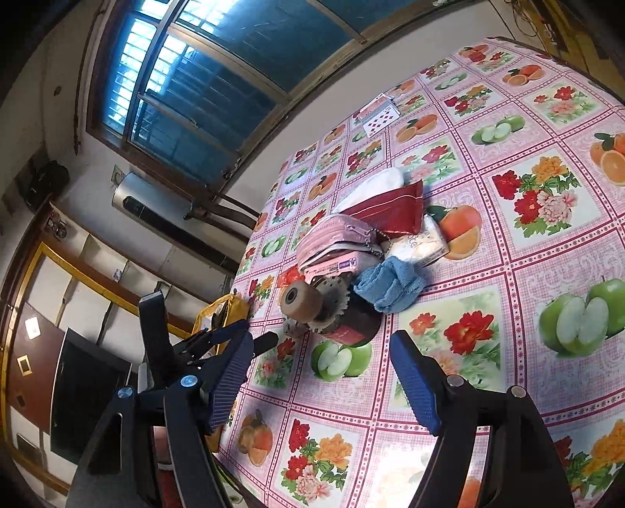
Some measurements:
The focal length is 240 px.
Operator: depth from camera for the spot at pixel (237, 179)
Tell me briefly.
Robot: 1.779 m.
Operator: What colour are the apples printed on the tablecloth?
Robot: The printed apples are green.
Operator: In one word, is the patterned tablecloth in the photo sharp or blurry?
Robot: Sharp
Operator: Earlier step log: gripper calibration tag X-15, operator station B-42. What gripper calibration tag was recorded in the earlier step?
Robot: Tag X-15
Operator: Which has the lower depth value, the blue knitted cloth located at (389, 285) or the spot at pixel (306, 79)? Tell me briefly.
Robot: That would be the blue knitted cloth located at (389, 285).
Operator: Not the pixel distance, the real one: how far is the blue knitted cloth located at (389, 285) from the spot at pixel (284, 322)? Tell me briefly.
Robot: It's about 0.200 m.
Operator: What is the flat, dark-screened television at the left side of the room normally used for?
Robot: It is normally used for watching programmes and videos.
Operator: Give me the depth of the spot at pixel (350, 329). Tell me briefly.
Robot: About 0.212 m from the camera.
